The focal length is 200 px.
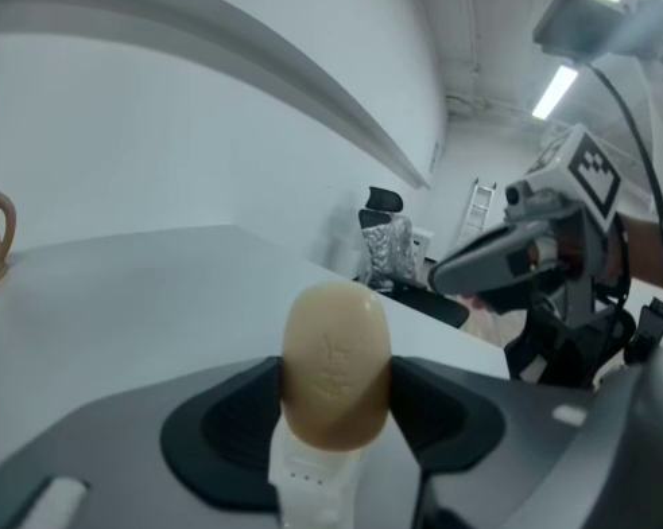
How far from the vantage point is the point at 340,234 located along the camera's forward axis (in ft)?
5.434

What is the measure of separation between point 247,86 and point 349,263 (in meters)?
1.687

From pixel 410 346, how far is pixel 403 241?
117.7cm

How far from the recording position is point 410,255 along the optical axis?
1.439 m

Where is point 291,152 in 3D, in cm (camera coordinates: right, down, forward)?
(-19.5, -54.9, 90.9)

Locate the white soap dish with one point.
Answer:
[317,505]

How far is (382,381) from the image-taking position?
0.084m

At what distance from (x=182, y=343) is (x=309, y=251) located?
1176 millimetres

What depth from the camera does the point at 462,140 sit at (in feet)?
10.576

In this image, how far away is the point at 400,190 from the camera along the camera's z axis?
2548mm

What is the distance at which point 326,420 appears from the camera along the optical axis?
0.082 m

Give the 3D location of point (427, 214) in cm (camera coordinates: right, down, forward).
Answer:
(194.7, -100.3, 381.6)

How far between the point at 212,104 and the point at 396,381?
0.859 meters

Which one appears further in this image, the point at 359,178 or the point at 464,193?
the point at 464,193

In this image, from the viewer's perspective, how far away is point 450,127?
3.300 meters

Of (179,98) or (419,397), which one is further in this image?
(179,98)

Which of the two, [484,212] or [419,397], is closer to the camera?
[419,397]

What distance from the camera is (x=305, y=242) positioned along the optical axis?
1.309 m
